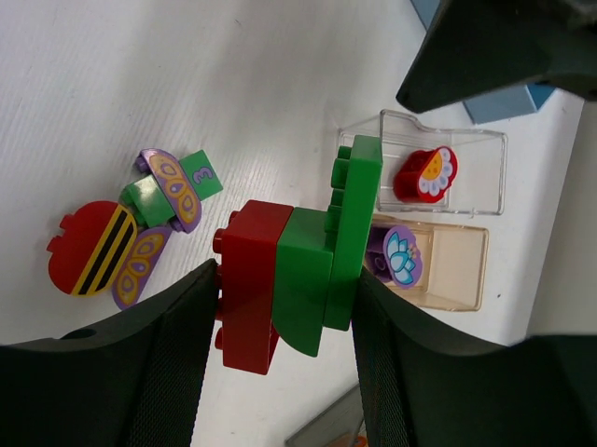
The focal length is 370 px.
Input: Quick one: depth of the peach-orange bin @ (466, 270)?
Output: about 367 mm
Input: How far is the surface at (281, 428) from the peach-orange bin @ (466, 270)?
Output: about 236 mm
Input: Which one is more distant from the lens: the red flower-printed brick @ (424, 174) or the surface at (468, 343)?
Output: the red flower-printed brick @ (424, 174)
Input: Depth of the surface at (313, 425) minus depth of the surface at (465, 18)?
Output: about 193 mm
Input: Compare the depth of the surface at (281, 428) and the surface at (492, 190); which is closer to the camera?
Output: the surface at (281, 428)
